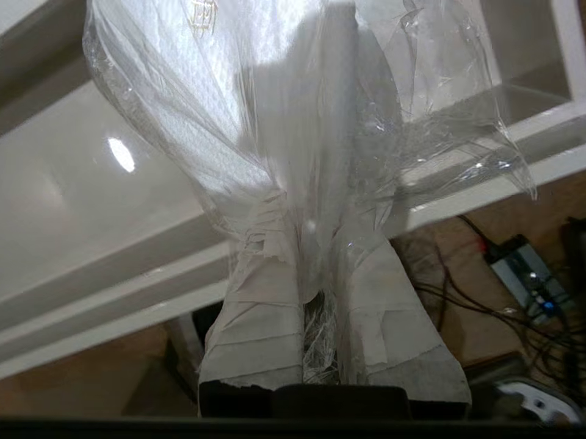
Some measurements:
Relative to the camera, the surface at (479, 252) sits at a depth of 95 centimetres.
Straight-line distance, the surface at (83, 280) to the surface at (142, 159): 24 centimetres.
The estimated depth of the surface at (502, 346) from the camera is 103 centimetres.
